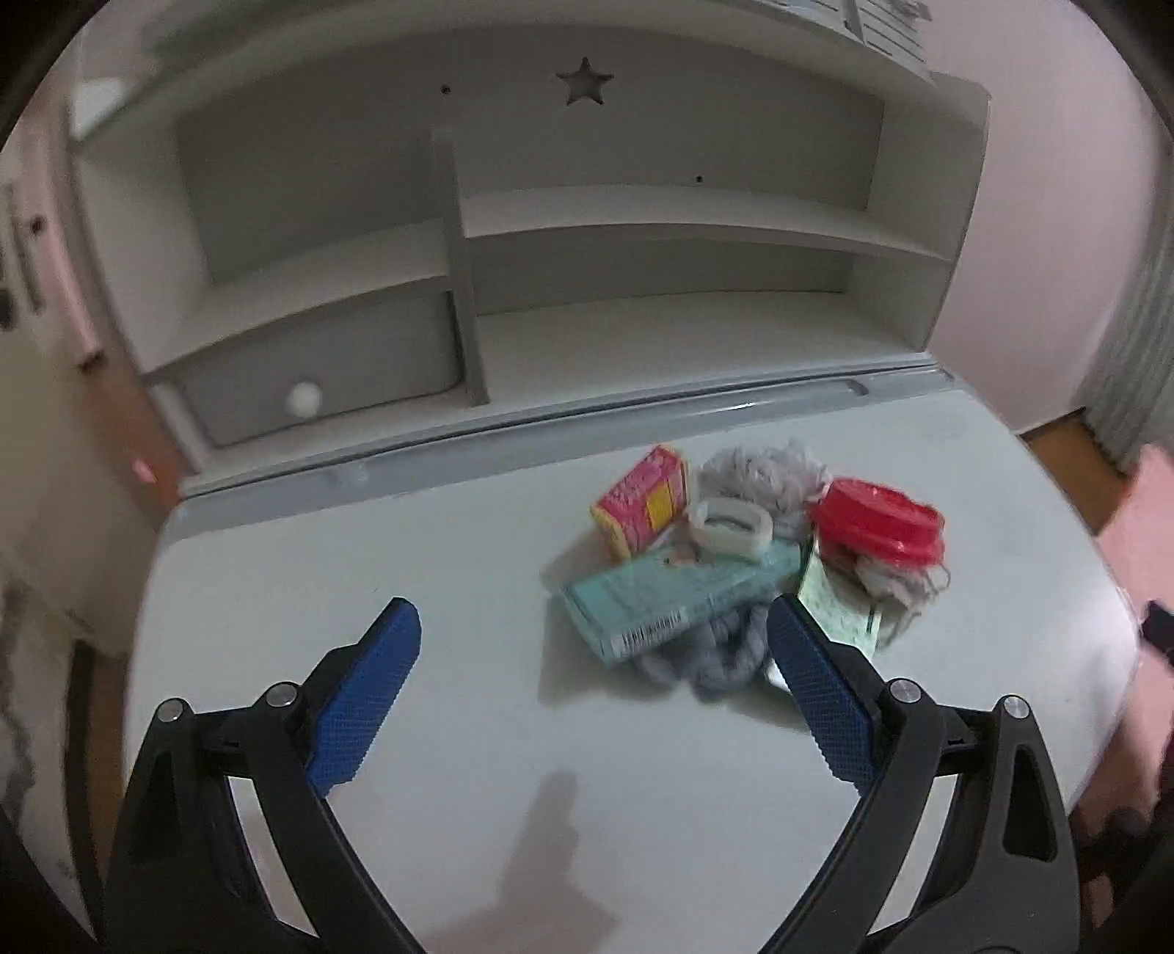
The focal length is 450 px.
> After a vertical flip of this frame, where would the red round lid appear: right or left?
Right.
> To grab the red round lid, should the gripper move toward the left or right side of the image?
Right.
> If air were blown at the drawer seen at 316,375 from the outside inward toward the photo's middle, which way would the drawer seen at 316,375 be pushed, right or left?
Right.
